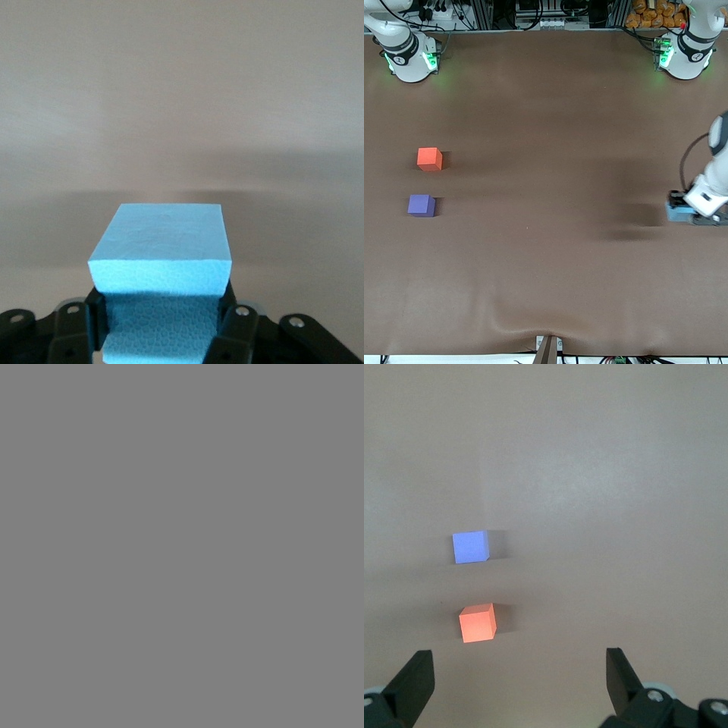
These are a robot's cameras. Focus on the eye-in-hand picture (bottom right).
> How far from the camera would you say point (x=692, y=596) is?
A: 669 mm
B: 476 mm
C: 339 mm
A
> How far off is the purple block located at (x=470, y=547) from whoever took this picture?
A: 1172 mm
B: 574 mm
B
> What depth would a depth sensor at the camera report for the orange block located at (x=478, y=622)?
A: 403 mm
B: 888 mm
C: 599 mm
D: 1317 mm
C
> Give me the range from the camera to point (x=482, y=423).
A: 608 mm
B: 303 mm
A
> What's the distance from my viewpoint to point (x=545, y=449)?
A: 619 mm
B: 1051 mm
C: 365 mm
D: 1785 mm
A
